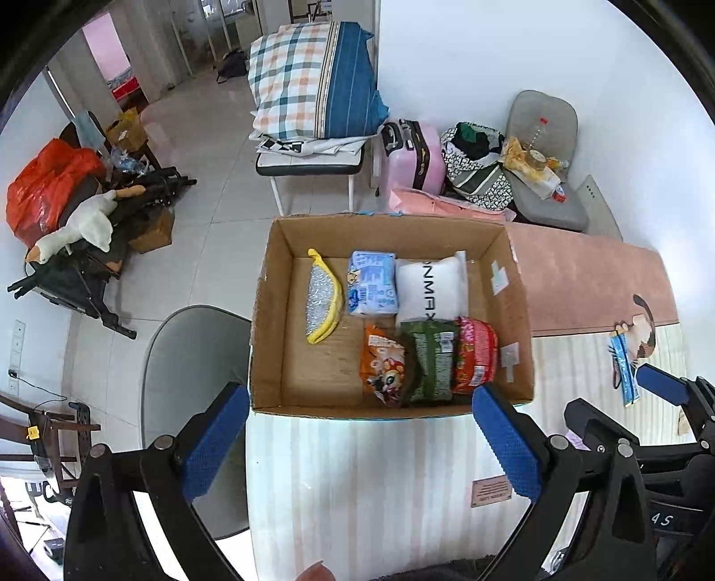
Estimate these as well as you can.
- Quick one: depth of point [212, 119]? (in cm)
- I'd estimate 179.6 centimeters.
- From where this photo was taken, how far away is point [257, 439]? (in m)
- It's roughly 0.349 meters from the lens.
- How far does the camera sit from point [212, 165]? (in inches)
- The depth is 60.5 inches.
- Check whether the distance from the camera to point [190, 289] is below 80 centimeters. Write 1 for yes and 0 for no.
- 0
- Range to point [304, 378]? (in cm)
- About 37.5 centimeters from the camera.
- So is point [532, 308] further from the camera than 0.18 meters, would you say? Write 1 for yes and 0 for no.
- 1
